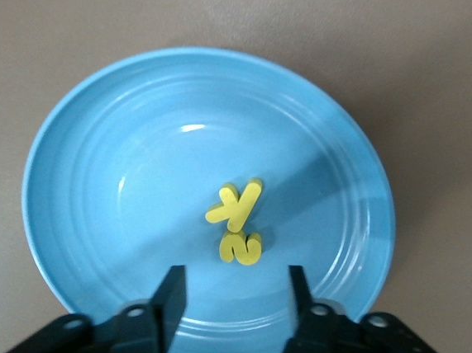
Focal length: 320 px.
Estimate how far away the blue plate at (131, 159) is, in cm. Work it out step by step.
True size ~ 18.9 cm
Edge pixels: (22, 201), (391, 201)
Size in pixels = 391 - 22 = 369 px
Distance = focal length * true size / size in pixels = 320 * 18.9 / 369 = 16.4 cm
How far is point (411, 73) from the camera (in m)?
0.161
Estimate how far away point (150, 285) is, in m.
0.203
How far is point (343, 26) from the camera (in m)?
0.156
